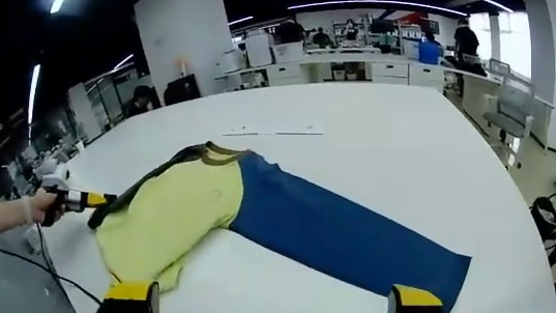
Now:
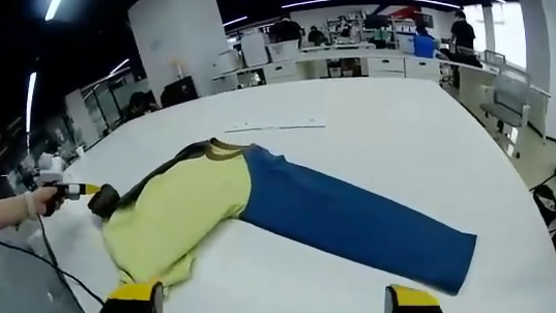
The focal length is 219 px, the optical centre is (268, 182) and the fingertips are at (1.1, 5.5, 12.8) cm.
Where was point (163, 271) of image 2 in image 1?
[152, 278]
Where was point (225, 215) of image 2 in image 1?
[215, 224]
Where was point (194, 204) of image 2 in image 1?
[185, 211]
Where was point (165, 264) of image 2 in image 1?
[154, 271]
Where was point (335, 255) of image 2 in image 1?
[323, 273]
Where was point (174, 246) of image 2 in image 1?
[164, 252]
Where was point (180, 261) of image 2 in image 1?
[168, 270]
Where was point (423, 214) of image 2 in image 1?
[418, 232]
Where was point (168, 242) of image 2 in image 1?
[158, 248]
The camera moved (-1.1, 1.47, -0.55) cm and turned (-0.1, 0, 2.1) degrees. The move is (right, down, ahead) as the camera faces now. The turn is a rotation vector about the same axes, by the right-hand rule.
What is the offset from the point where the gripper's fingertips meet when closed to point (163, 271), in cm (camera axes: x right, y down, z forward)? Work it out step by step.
In image 1: (152, 278)
Lens distortion: too large to triangulate
Estimated depth ≈ 22.6 cm
Right of the camera ≈ -12.7 cm
Down from the camera ≈ 10.6 cm
From the fingertips = (right, down, depth) − fingertips = (-12.7, 10.6, 22.6) − (1.1, 5.5, 12.8) = (-13.8, 5.1, 9.8) cm
Between the fingers? no
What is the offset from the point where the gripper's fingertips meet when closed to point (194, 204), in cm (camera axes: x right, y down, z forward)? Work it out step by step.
In image 1: (185, 211)
Lens distortion: small
Without the rotation = (185, 211) rotated by (0.1, 0, -2.1) degrees = (186, 214)
Disparity in y = 214 − 204 = 10 px
Pixels from centre = 214 − 182 = 32 px
Depth = (focal length × move down − pixels from centre × move ahead) ÷ disparity = (219 × 1.47 − 32 × (-0.55)) ÷ 10 = (321.93 − (-17.6)) ÷ 10 = 339.53 ÷ 10 = 34.0 cm
Right of the camera ≈ -12.2 cm
Down from the camera ≈ 3.5 cm
From the fingertips = (right, down, depth) − fingertips = (-12.2, 3.5, 34.0) − (1.1, 5.5, 12.8) = (-13.3, -2.0, 21.2) cm
Between the fingers? no
